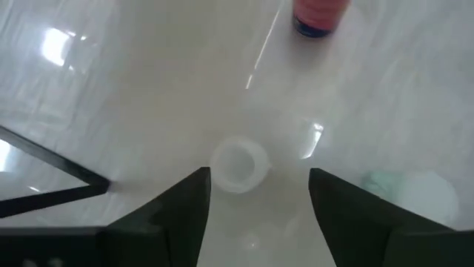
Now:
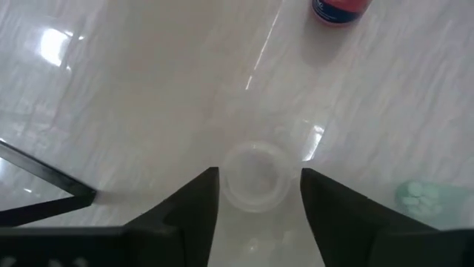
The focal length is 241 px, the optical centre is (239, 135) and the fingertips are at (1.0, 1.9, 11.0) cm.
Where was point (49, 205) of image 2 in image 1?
[68, 192]
